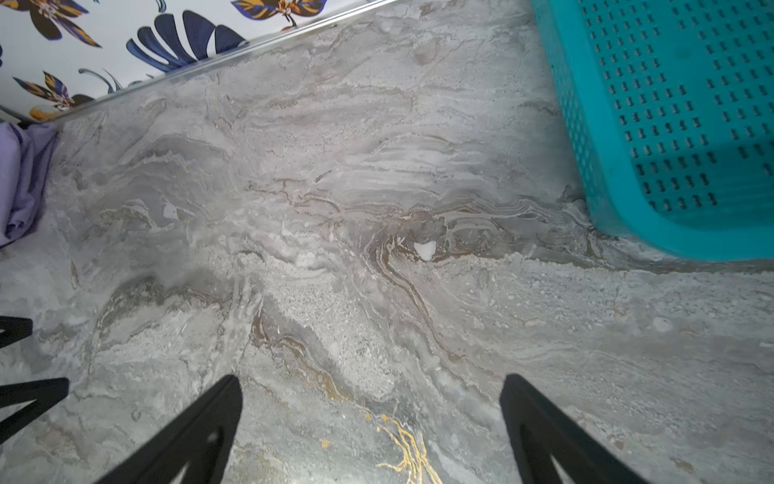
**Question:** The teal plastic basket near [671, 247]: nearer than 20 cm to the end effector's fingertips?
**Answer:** Yes.

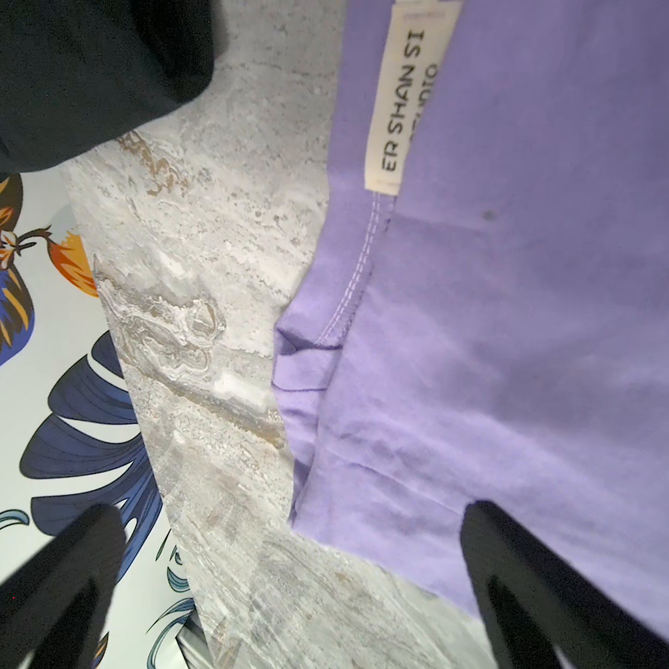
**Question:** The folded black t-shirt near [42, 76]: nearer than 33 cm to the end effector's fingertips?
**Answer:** Yes.

